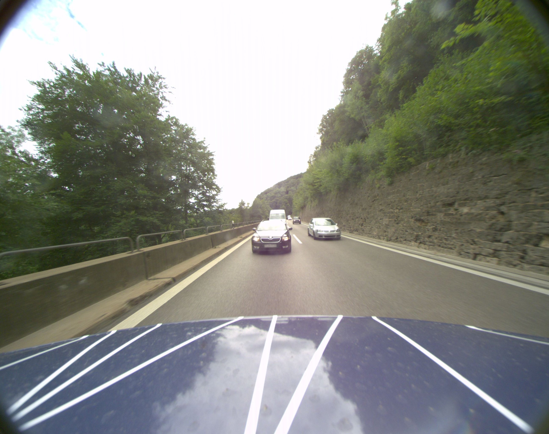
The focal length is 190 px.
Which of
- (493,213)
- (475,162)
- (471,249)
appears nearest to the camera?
(493,213)

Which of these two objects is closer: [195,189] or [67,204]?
[67,204]

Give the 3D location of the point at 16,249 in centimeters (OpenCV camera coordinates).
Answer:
(-1519, 175, 1132)

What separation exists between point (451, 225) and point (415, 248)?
176 cm

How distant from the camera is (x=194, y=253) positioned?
7.67 meters

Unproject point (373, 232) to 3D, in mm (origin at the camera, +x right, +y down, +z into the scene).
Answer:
(6250, 848, 12240)

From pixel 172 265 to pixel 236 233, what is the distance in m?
9.33

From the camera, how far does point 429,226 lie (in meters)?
7.94

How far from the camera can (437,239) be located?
288 inches

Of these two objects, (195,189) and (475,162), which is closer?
(475,162)

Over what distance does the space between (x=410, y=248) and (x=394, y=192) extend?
12.3 ft

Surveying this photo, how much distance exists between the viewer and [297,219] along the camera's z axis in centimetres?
4364

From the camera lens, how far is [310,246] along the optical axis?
10464 millimetres

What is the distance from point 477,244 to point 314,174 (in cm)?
2814

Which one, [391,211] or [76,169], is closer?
[391,211]

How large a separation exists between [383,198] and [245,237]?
10503 millimetres

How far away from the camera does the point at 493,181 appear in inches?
230

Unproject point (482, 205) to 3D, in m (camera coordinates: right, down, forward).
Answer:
(6.40, -0.41, 5.96)

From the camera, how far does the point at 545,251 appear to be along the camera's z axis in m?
4.42

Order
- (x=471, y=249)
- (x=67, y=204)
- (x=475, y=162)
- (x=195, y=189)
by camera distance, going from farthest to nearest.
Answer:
(x=195, y=189), (x=67, y=204), (x=475, y=162), (x=471, y=249)

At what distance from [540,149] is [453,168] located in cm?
246

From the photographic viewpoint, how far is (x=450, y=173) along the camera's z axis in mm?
7392

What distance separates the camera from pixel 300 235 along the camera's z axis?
54.8 ft
